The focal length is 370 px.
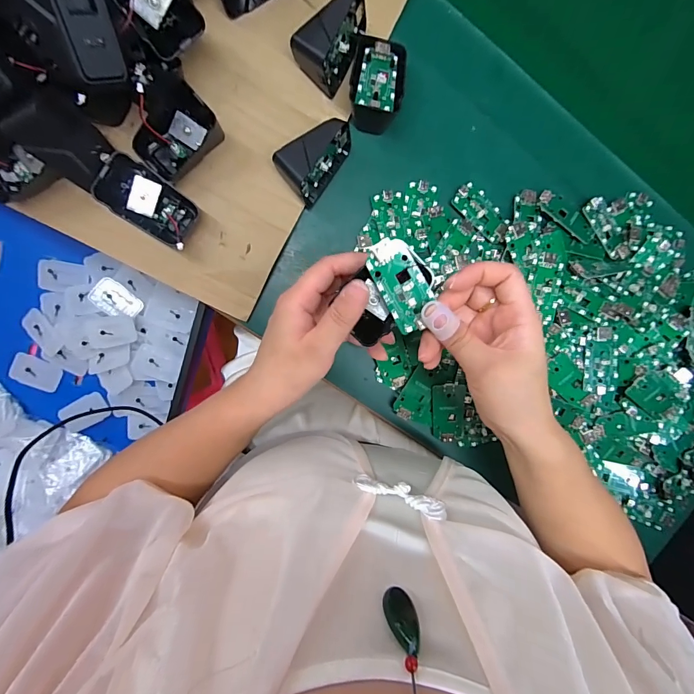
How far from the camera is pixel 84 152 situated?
0.971ft

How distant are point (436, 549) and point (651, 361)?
29.8cm

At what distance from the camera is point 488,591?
7.77 inches

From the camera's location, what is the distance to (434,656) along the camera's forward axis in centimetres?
16.8

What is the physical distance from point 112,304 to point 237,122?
38.1 centimetres

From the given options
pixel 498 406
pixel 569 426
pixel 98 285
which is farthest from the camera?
pixel 98 285

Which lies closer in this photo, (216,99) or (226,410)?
(226,410)

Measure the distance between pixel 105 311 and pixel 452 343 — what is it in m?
0.551

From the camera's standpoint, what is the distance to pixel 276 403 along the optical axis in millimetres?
253

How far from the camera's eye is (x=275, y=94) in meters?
0.337

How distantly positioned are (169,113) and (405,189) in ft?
0.676

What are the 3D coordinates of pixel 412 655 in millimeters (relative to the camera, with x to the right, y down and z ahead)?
(30, 139, 163)

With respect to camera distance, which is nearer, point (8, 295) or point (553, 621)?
point (553, 621)

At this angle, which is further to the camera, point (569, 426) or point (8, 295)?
point (8, 295)

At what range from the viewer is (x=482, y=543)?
8.71 inches

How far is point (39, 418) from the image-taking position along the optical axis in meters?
0.617

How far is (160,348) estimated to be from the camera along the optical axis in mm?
591

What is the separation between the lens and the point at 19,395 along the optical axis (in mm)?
605

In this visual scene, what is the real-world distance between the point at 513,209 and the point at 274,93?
0.800ft

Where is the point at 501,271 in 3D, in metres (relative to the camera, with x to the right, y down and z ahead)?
(0.102, -0.049, 0.237)

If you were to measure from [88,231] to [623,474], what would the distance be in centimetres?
58.9

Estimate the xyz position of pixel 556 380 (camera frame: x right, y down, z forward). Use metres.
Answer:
(0.210, 0.034, 0.356)

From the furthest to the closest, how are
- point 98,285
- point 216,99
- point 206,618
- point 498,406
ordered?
point 98,285 → point 216,99 → point 498,406 → point 206,618
